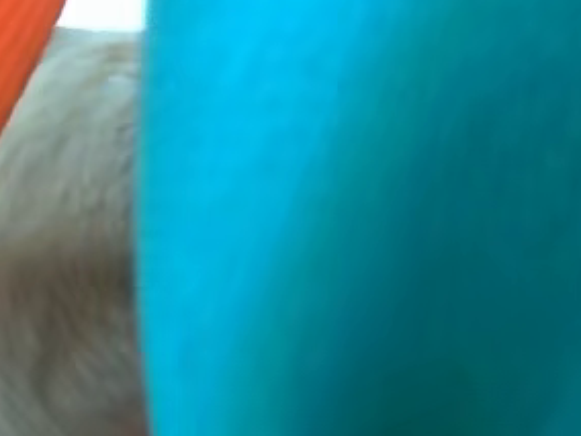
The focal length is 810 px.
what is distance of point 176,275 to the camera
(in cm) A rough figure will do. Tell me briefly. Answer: The estimated depth of point 176,275 from the camera is 6 centimetres.
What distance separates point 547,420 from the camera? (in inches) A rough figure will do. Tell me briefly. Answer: From the viewpoint of this photo, point 547,420 is 2 inches away.
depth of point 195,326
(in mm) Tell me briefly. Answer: Along the camera's viewing axis, point 195,326 is 62 millimetres out.
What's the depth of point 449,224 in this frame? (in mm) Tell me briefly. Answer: Along the camera's viewing axis, point 449,224 is 58 millimetres out.
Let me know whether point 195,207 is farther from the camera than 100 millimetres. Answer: no
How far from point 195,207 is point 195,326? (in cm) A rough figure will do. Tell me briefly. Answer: A straight line from point 195,326 to point 195,207 would be 1 centimetre long.
